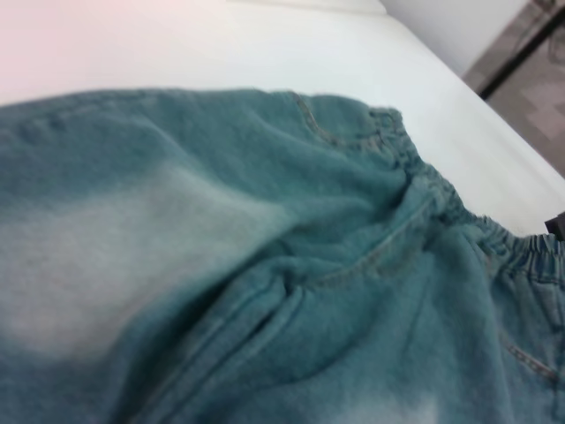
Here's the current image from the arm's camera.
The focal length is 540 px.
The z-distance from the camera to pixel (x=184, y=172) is 33.2 centimeters.
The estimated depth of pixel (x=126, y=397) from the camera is 21.7 centimeters.
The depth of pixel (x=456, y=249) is 41.9 centimeters.
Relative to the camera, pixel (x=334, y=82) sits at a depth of 57.2 centimeters.
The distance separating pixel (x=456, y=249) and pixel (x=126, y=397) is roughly 28.7 centimeters.
